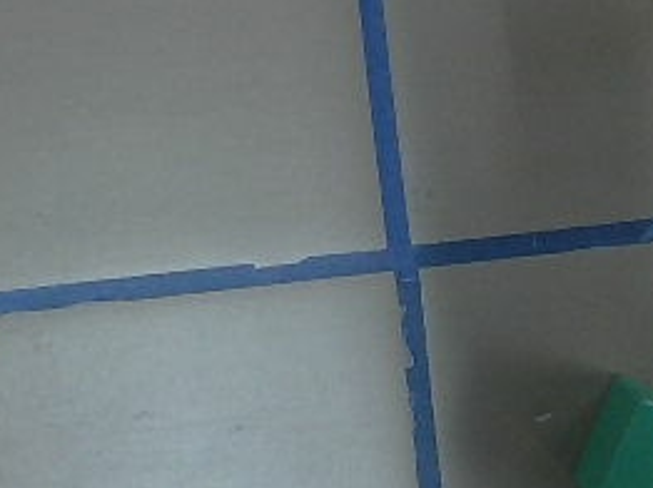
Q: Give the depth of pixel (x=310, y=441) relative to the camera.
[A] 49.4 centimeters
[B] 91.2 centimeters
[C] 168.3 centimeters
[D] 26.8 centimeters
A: [A] 49.4 centimeters
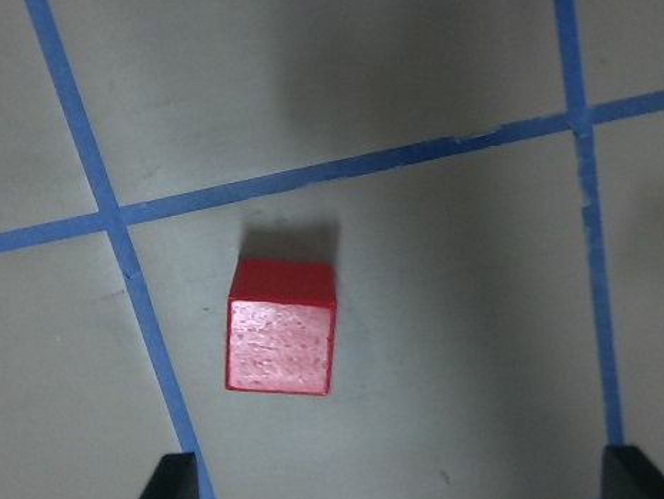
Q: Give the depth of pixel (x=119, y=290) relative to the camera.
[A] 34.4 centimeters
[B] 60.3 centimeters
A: [A] 34.4 centimeters
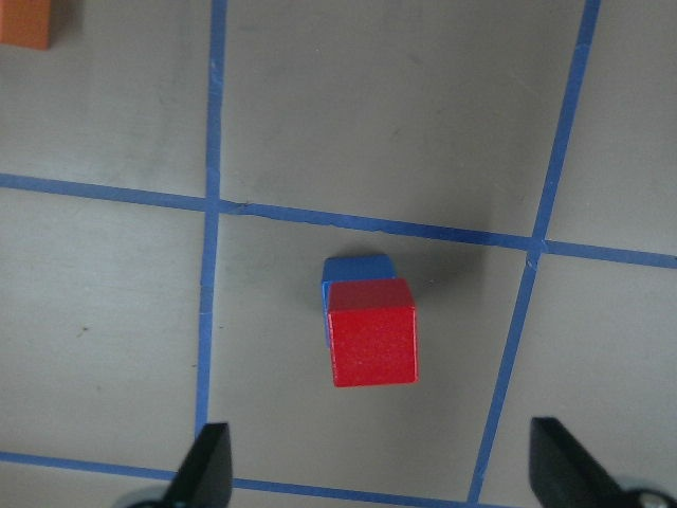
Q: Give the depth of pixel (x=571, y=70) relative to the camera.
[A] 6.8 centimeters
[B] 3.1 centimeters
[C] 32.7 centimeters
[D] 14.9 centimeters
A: [C] 32.7 centimeters
